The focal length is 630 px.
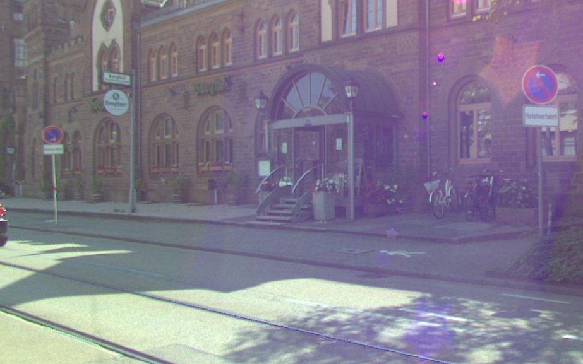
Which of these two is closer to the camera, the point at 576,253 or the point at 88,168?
the point at 576,253

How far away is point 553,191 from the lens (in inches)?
588

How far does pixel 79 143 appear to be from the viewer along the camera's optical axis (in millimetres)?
35870

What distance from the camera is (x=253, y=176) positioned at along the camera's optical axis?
80.2 ft

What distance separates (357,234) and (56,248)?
285 inches

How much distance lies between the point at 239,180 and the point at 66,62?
1728 cm

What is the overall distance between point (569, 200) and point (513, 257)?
486 centimetres

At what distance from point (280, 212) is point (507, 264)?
919 cm

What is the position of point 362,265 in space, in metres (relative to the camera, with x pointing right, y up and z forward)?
(1.28, -1.44, 11.08)

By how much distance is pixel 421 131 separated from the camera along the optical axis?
17799 millimetres

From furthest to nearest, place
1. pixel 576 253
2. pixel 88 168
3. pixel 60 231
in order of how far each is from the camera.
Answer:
pixel 88 168 → pixel 60 231 → pixel 576 253

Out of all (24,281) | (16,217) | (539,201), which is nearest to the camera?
(24,281)

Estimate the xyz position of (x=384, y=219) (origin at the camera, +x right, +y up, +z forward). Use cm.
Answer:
(256, -99, 1700)

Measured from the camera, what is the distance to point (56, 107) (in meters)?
38.1

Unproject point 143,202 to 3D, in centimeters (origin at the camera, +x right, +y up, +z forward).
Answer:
(-666, -91, 3069)

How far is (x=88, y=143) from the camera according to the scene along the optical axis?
34.2 meters

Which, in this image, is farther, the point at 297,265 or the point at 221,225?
the point at 221,225

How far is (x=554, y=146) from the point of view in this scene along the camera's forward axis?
49.5 ft

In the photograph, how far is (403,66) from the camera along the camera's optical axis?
18.1m

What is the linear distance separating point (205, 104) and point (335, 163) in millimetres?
8151

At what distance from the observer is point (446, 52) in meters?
17.4

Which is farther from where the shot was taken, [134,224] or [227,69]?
[227,69]

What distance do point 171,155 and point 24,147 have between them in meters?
18.6
